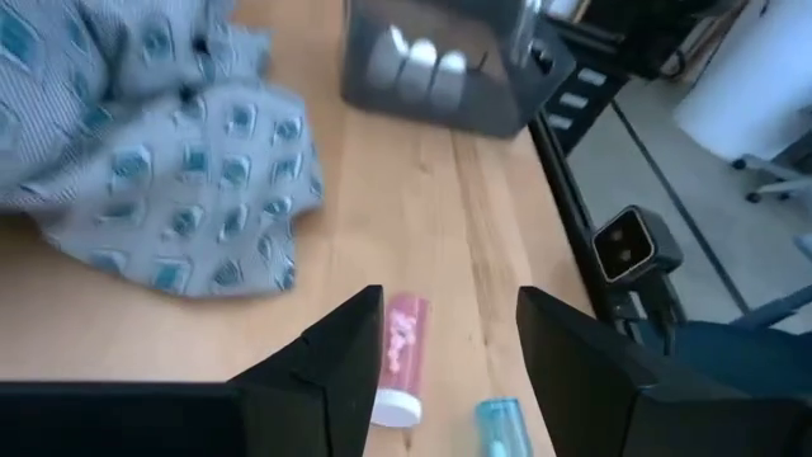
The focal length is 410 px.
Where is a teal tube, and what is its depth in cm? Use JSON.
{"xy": [499, 424], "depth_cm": 19.2}
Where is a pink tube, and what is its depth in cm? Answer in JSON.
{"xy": [404, 358], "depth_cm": 19.5}
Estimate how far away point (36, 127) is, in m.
0.154
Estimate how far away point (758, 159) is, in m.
1.805
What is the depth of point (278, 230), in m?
0.217
